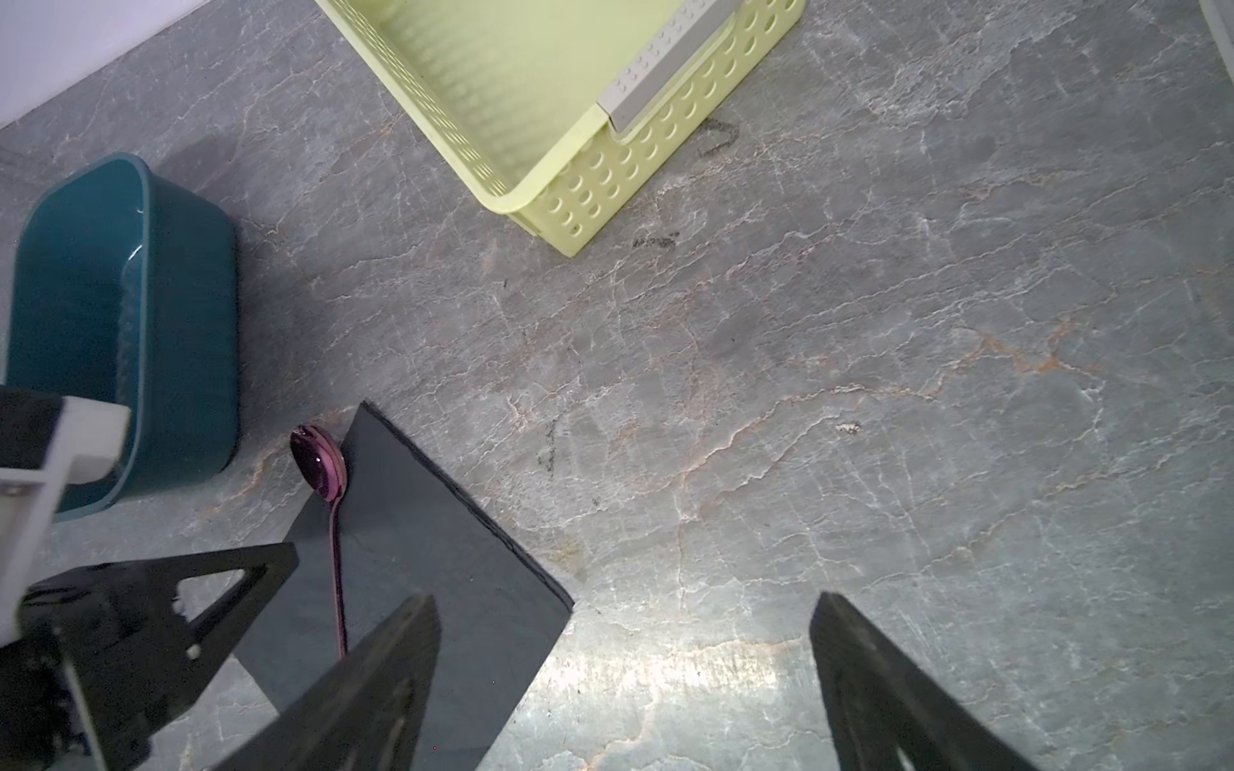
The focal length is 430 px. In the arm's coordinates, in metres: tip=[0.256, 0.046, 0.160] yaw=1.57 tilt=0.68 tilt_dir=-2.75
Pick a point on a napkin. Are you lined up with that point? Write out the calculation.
Napkin: pixel (428, 534)
Spot straight below the gripper: (699, 512)
Error right in the picture ≈ -0.175 m
Error up in the picture ≈ -0.019 m
Picture right, in the arm's axes = (cos(yaw), sin(yaw)) = (cos(1.57), sin(1.57)) = (0.001, 1.000)
Picture up, in the arm's axes = (-sin(yaw), cos(yaw)) = (-1.000, 0.001)
Move = error right · picture right + error up · picture up = -0.175 · (0.001, 1.000) + (-0.019) · (-1.000, 0.001) = (0.019, -0.175) m
Goal = tip + move = (0.256, 0.046) + (0.019, -0.175) = (0.275, -0.129) m
Length of the move = √(0.019² + (-0.175)²) = 0.176 m
Lined up (within 0.02 m)? 0.176 ≥ 0.02, so no
